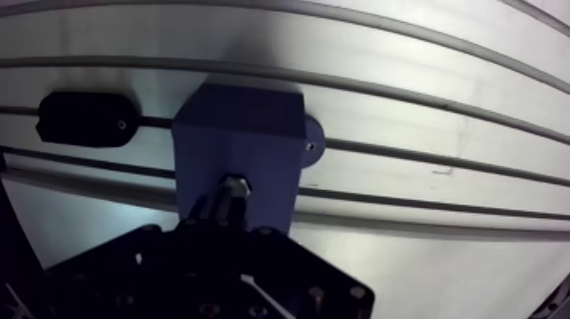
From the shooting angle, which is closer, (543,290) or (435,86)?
(435,86)

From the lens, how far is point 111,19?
199 millimetres

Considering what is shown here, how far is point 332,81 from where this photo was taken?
0.759ft

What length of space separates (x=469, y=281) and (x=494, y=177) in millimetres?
151

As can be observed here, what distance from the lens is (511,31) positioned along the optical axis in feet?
0.628

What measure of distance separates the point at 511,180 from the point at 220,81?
0.290 metres

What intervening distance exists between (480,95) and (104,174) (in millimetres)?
341

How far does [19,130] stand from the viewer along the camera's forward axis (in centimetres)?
25.1

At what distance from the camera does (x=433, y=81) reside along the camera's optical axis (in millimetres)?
221

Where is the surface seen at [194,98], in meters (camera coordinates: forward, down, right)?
(0.203, -0.045, -0.056)

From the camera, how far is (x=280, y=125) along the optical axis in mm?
187

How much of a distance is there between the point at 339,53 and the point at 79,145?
0.733 ft

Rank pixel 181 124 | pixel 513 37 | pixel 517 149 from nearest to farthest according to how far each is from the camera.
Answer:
pixel 181 124
pixel 513 37
pixel 517 149

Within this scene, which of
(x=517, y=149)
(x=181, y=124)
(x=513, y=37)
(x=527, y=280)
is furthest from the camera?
(x=527, y=280)

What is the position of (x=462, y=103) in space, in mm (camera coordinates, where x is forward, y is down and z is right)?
(236, -54, 150)

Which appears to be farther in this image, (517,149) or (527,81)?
(517,149)

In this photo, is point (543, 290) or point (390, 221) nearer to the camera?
point (390, 221)

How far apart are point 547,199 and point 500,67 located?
0.192 m

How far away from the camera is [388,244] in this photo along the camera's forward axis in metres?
0.301

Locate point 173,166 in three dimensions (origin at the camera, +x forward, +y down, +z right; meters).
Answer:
(0.271, -0.001, -0.093)

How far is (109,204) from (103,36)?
158 mm

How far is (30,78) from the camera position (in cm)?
22.2

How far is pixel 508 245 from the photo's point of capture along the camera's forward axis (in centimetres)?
30.5
